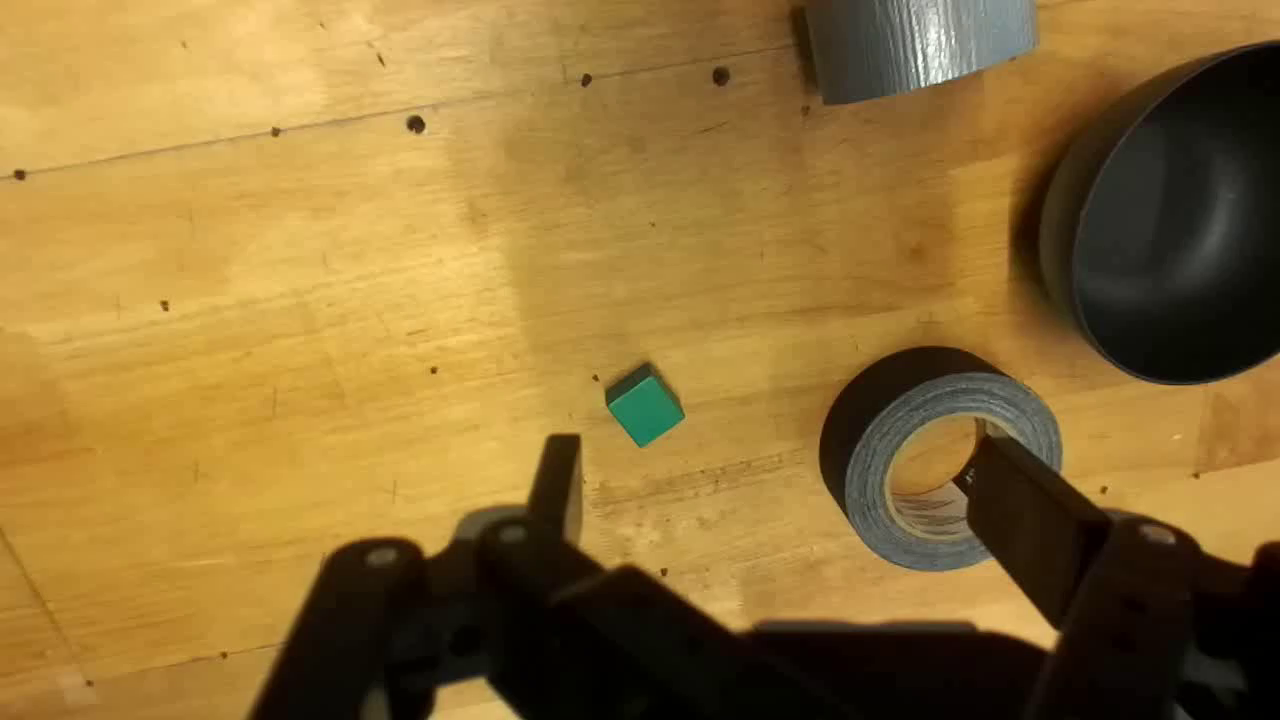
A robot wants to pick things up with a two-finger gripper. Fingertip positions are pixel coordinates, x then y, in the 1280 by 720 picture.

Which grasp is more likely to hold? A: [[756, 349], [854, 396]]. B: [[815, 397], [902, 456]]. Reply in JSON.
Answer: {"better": "B", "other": "finger_hits_object"}

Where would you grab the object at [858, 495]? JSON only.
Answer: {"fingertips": [[810, 409], [900, 460]]}

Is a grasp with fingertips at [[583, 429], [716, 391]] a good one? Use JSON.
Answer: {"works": true}

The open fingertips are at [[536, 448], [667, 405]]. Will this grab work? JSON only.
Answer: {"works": false, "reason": "finger_hits_object"}

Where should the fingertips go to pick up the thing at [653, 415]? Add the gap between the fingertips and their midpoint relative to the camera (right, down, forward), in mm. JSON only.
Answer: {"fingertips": [[606, 425], [681, 371]], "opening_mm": 55, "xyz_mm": [0, 20, 431]}

